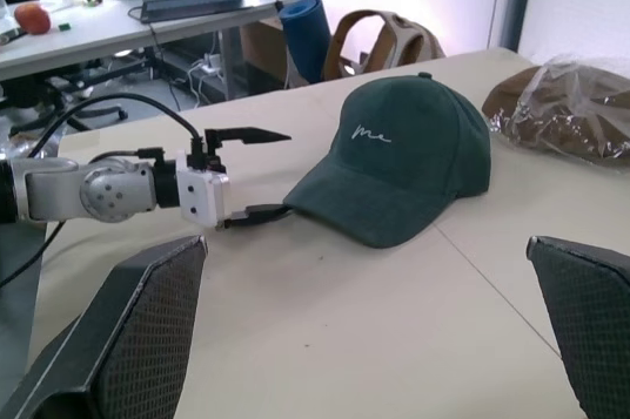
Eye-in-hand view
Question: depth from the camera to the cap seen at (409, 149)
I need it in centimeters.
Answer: ~48.1 cm

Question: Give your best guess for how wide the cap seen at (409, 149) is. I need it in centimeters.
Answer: ~15.0 cm

